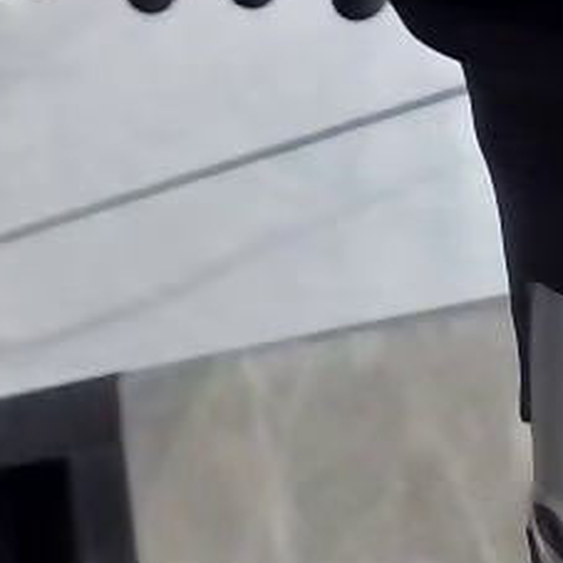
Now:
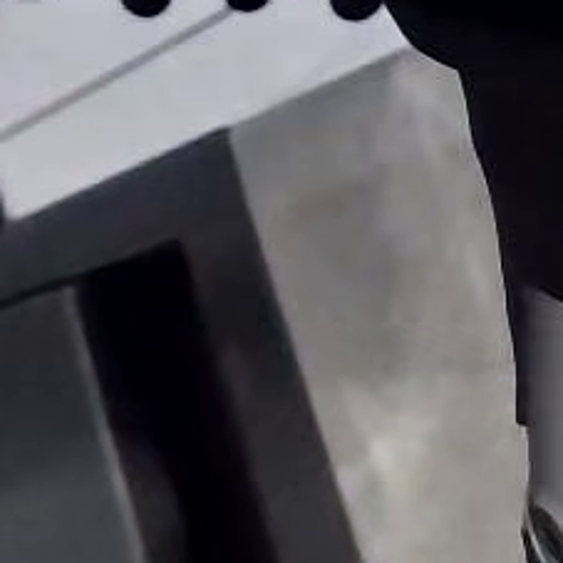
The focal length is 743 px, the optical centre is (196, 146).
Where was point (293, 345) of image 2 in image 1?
out of view
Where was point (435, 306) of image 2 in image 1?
[244, 555]
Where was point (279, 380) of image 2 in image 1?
out of view
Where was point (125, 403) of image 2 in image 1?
out of view
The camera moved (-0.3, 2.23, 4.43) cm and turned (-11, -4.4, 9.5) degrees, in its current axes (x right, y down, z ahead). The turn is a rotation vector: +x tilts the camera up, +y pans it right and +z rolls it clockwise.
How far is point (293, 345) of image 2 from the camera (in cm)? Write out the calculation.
Same point in image 1: out of view, so can't triangulate
Depth by eye: about 11.5 cm
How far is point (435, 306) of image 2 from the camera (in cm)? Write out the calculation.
Same point in image 1: (244, 555)
Lens distortion: small
With the camera's turn undone = (244, 555) rotated by (11, 4.4, -9.5) degrees = (347, 372)
Shift in x = 347 - 435 = -88 px
Pixels from centre = 347 - 196 = 151 px
Depth = (focal length * move right - pixels from centre * move ahead) / shift = (743 * (-0.3) - 151 * 4.43) / (-88) = (-222.9 - 668.93) / (-88) = -891.83 / (-88) = 10.1 cm
